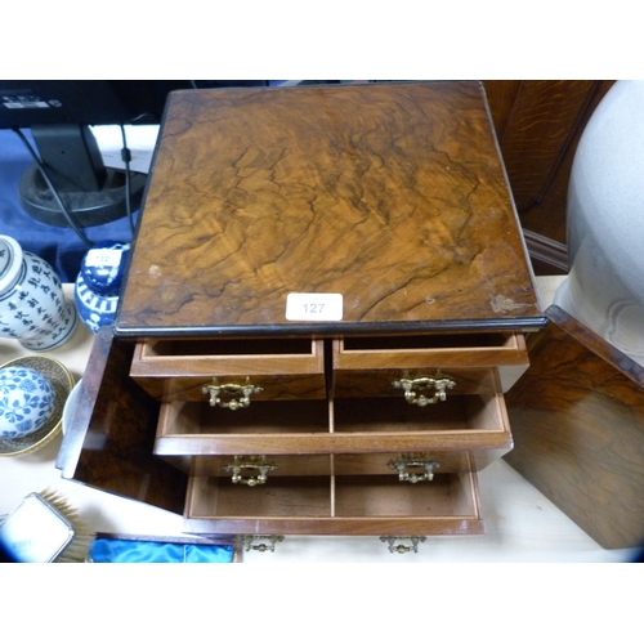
### Please tell me how long the open drawer near 336,428 is. Answer in inches. Round it.
12

### Give me the longest visible dimension of the cabinet top panel near 329,217. Answer in inches. Round it.
12

